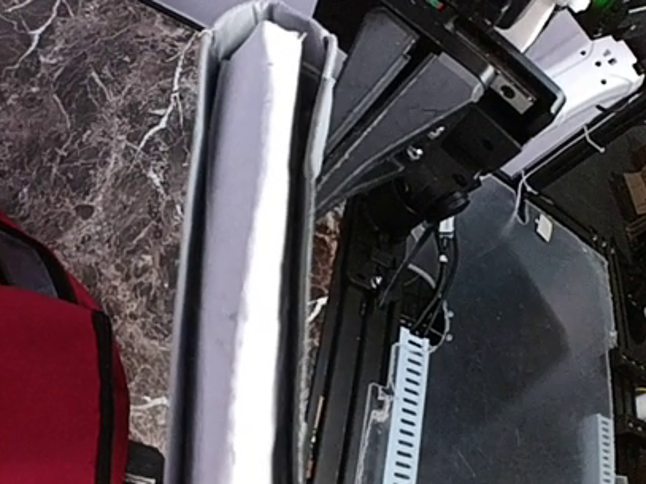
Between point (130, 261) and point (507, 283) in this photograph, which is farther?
point (507, 283)

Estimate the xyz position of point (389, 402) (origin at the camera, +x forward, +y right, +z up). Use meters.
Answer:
(0.503, 0.064, -0.153)

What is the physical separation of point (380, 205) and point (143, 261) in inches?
10.40

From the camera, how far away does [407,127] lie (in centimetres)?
17.6

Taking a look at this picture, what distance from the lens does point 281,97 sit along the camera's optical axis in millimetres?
103

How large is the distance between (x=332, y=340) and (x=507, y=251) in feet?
1.110

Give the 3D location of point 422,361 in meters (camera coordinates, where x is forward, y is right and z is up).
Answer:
(0.553, 0.104, -0.124)

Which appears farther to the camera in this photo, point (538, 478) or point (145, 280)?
point (538, 478)

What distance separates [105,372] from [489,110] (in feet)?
0.806

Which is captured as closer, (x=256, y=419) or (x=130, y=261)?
(x=256, y=419)

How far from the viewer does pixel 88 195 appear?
17.35 inches

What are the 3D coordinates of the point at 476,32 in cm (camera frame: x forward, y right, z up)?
(18.4, 5.6, 7.6)

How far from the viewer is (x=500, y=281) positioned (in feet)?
2.252

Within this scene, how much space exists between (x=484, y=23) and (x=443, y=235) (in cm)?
45.7

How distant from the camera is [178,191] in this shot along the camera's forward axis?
49.3 cm

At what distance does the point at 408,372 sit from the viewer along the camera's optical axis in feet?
1.761

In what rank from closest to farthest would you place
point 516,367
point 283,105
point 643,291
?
point 283,105 → point 516,367 → point 643,291

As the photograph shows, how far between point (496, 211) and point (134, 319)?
533mm

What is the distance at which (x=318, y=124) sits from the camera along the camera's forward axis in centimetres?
10.8

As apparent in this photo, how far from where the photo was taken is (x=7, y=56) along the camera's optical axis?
0.453m

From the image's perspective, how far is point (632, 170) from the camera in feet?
11.003

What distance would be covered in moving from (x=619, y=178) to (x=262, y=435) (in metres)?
3.820

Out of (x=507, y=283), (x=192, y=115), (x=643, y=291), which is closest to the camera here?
(x=192, y=115)
